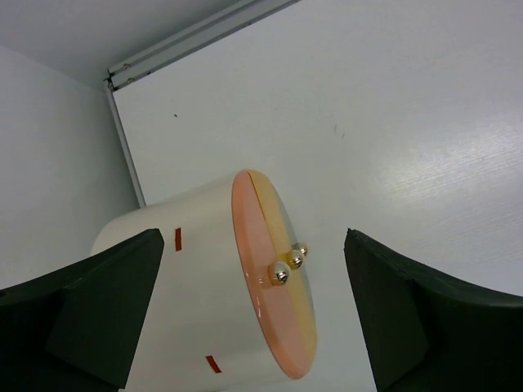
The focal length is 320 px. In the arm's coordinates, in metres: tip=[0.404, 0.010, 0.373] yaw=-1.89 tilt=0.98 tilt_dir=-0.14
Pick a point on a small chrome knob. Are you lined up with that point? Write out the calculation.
Small chrome knob: pixel (279, 269)
Where the gripper would land if it went straight down: (319, 227)
Error right in the image ≈ -0.017 m
Error up in the image ≈ -0.035 m
Image right, in the arm's axes = (cos(yaw), sin(yaw)) = (cos(-1.89), sin(-1.89)) = (-0.314, -0.949)
Image up, in the arm's axes = (-sin(yaw), cos(yaw)) = (0.949, -0.314)
Move = error right * image right + error up * image up = -0.017 * (-0.314, -0.949) + (-0.035) * (0.949, -0.314) = (-0.028, 0.027) m
New position = tip + move = (0.404, 0.010) + (-0.028, 0.027) = (0.376, 0.037) m
Length of the move = sqrt((-0.028)^2 + 0.027^2) = 0.039 m
Lined up (within 0.02 m)? 0.039 >= 0.02, so no
